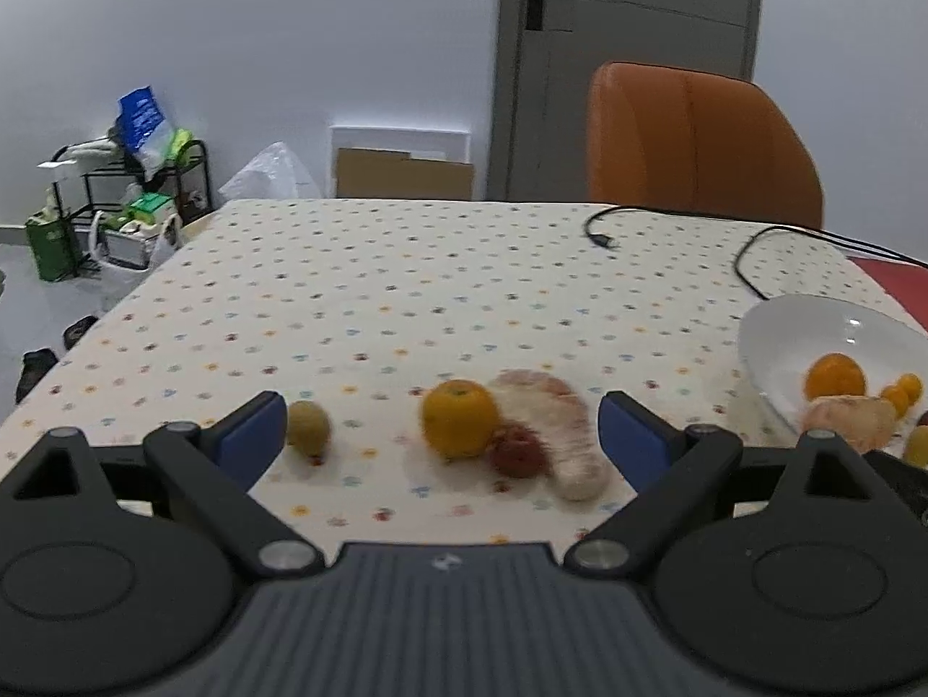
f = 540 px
Operator: 6 centimetres of clearance, enough for the small yellow fruit at 460,415?
Robot: yep
Operator: which is deeper the white plate or the small yellow fruit at 460,415
Robot: The white plate is deeper.
Operator: Estimate the camera's range to the small yellow-green round fruit at 308,425. [cm]
Robot: 23.9 centimetres from the camera.
